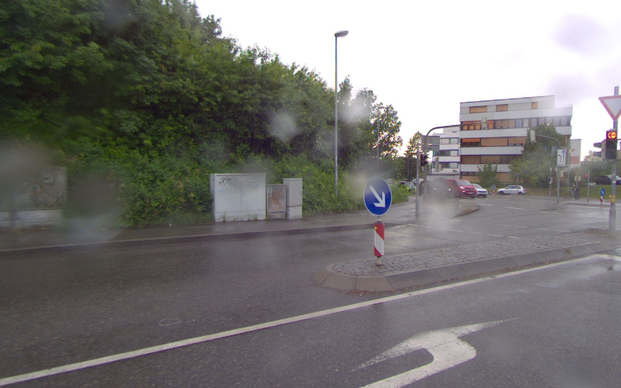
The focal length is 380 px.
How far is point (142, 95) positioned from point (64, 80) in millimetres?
2339

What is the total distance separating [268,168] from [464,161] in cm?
6549

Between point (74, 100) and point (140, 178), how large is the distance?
3.58m

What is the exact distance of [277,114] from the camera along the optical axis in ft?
56.9

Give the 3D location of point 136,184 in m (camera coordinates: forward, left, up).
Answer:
(12.13, 5.32, 0.30)

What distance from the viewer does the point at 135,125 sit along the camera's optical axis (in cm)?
1429

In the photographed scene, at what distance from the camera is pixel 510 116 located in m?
69.1

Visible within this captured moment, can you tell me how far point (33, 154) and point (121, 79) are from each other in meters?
3.73

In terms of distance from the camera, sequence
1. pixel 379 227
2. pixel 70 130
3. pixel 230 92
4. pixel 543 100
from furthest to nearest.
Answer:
pixel 543 100
pixel 230 92
pixel 70 130
pixel 379 227

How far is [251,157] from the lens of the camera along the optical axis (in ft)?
54.9

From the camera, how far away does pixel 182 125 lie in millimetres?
15276

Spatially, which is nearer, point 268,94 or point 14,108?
point 14,108

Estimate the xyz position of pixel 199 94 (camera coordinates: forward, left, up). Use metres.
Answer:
(15.15, 4.32, 3.73)

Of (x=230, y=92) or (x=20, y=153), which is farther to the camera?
(x=230, y=92)

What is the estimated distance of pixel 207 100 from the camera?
15.4 metres

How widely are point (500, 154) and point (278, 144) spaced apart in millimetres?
63624

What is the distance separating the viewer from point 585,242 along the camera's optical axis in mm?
8521

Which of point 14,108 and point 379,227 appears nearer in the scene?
point 379,227

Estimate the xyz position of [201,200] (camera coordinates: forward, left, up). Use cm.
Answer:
(1283, 356, -19)

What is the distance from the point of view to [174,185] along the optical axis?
1275cm

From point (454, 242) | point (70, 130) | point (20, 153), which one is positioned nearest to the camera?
point (454, 242)

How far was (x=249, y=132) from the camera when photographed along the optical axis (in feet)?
59.7

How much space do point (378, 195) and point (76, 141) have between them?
10.1 metres
